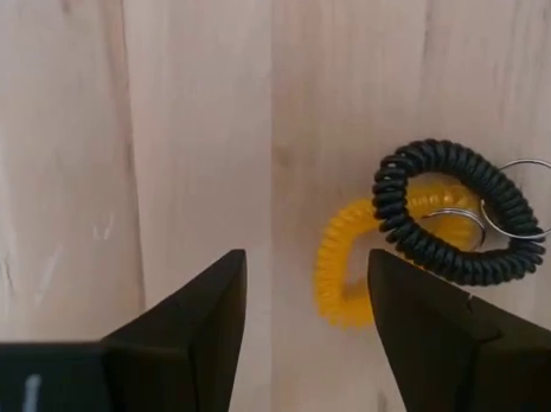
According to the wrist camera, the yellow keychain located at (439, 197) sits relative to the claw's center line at 1.5 cm up.
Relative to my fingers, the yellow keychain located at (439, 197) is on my right.
